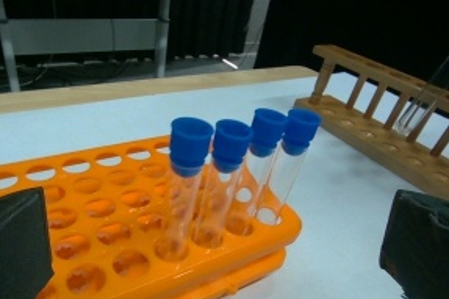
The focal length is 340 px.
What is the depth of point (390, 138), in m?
0.397
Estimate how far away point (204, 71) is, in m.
2.357
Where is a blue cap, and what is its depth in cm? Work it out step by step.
Location: (191, 129)
Edge pixels: (186, 176), (193, 117)
Apparent size = √((193 − 186)² + (176 − 117)²) = 59 px
Physical size ≈ 2.3 cm
Distance = focal length × physical size / apparent size = 340 × 2.3 / 59 = 13.3 cm
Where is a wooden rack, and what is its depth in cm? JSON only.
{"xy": [441, 176], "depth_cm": 34.6}
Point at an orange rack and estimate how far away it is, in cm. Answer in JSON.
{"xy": [118, 291], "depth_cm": 15.3}
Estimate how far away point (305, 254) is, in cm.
25.4
